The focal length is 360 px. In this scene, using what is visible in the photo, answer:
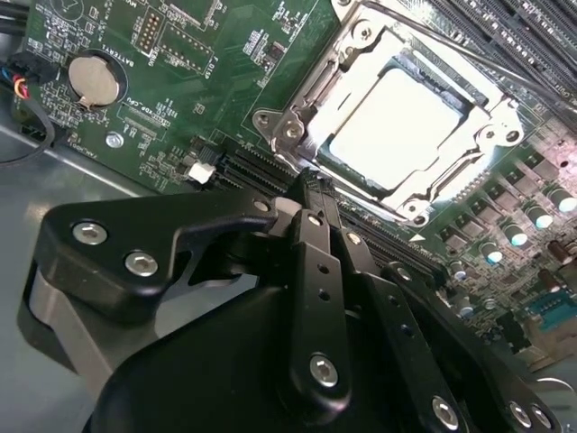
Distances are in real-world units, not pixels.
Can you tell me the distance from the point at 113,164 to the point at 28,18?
6.4 centimetres

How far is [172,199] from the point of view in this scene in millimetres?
93

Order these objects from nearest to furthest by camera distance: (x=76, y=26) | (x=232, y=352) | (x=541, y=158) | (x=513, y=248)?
(x=232, y=352), (x=76, y=26), (x=541, y=158), (x=513, y=248)

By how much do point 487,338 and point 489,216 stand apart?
10.7 cm

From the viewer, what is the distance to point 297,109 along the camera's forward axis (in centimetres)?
14.7

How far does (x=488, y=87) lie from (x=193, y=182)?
0.129 metres

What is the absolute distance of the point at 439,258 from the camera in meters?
0.199

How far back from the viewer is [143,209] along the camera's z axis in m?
0.084

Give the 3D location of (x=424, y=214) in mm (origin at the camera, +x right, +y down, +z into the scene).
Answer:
(69, 0, 180)

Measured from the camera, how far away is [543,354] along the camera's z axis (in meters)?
0.205

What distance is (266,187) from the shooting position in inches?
6.80

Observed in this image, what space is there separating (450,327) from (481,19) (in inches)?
4.30

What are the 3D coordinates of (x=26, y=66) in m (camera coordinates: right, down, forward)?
(-0.098, -0.056, 0.133)

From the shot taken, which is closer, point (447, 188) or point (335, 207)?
point (335, 207)

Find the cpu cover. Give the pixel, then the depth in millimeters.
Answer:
(308, 89), 142 millimeters

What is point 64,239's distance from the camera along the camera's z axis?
6.6 centimetres

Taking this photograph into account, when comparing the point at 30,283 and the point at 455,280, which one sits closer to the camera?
the point at 30,283

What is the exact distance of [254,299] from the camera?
8.1 centimetres
